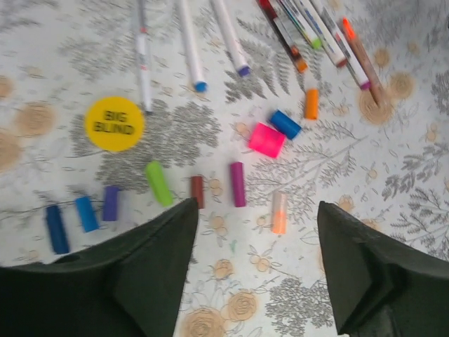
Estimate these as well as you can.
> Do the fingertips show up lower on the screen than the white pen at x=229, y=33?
yes
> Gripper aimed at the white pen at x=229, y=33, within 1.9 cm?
no
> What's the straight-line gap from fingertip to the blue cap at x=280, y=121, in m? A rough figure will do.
0.16 m
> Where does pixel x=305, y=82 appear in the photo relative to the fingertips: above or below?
above
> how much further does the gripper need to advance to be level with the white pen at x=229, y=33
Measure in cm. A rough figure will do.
21 cm
